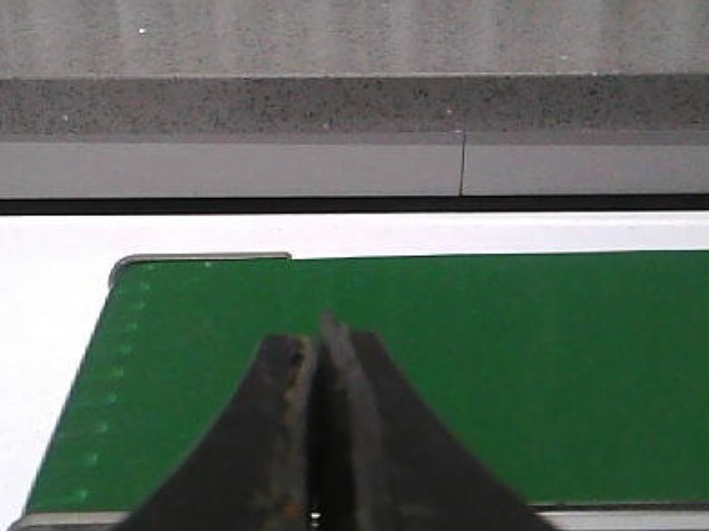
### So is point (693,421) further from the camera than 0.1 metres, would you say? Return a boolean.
True

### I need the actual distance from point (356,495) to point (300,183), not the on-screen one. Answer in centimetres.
51.0 centimetres.

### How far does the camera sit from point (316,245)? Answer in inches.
21.7 inches.

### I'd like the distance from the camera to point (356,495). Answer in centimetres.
9.0 centimetres.

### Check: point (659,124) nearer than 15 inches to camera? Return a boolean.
False

